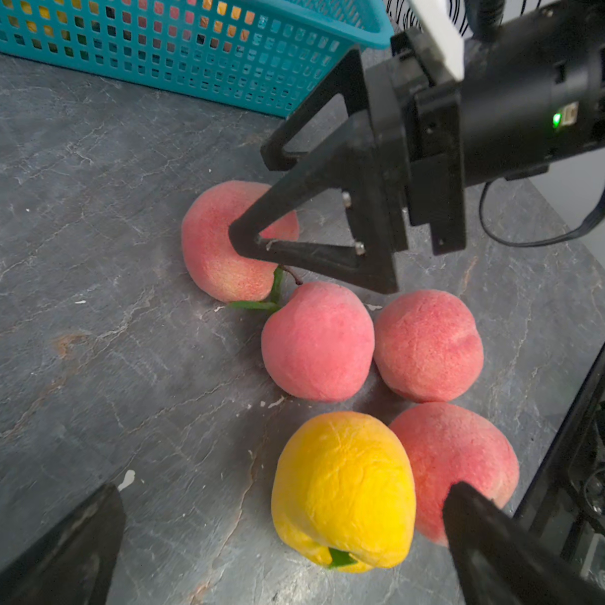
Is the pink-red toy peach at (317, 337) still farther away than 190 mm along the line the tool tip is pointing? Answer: No.
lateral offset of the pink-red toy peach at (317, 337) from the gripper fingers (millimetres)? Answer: Probably 20 mm to the right.
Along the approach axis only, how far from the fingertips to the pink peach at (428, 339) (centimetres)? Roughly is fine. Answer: Looks like 13 cm.
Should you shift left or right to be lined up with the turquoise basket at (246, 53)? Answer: That's left.
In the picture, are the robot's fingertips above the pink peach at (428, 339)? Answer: No.
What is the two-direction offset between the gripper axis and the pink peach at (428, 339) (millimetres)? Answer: The sideways and vertical offset from the gripper's axis to the pink peach at (428, 339) is 97 mm to the right and 33 mm down.
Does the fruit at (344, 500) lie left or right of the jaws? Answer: For the fruit at (344, 500), it's right.
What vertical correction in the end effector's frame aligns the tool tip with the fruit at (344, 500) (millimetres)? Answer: The up/down move of the end effector in its own frame that lines it up with the fruit at (344, 500) is 54 mm down.
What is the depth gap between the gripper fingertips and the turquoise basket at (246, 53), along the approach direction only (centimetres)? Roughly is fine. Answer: Roughly 28 cm.
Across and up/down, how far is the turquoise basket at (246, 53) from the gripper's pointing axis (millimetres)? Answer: The gripper should go 30 mm to the left and 137 mm up.
